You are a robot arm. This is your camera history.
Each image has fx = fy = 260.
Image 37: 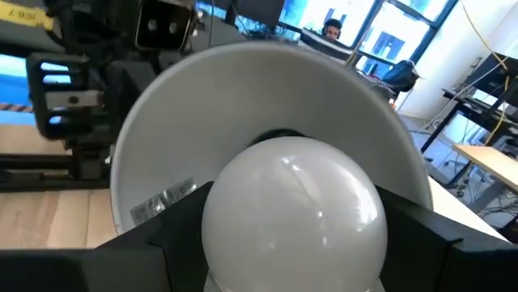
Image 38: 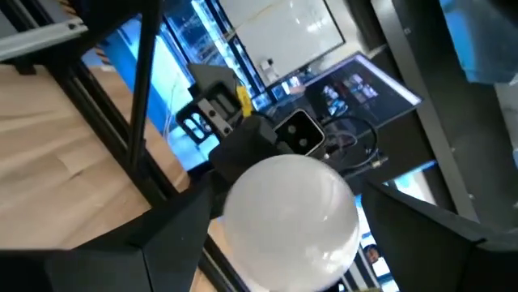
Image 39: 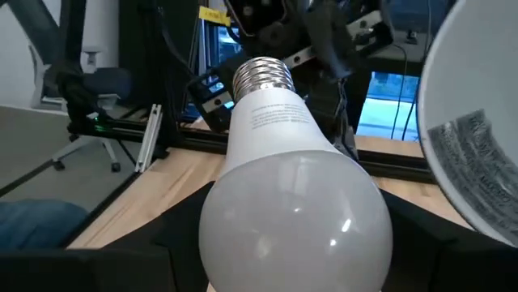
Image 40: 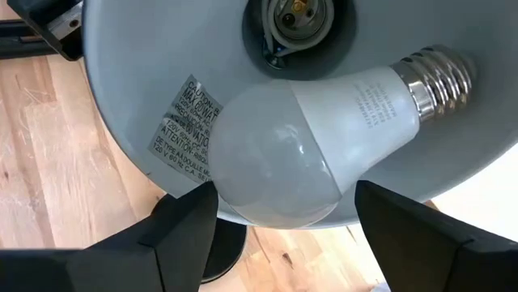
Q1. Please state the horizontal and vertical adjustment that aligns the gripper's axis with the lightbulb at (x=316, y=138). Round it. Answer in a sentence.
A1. To line the gripper up with the lightbulb at (x=316, y=138), it should move 0.01 m to the right and 0.03 m up.

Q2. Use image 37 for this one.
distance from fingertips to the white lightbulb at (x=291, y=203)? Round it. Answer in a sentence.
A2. Measured from the fingertips, the white lightbulb at (x=291, y=203) is 0.04 m away.

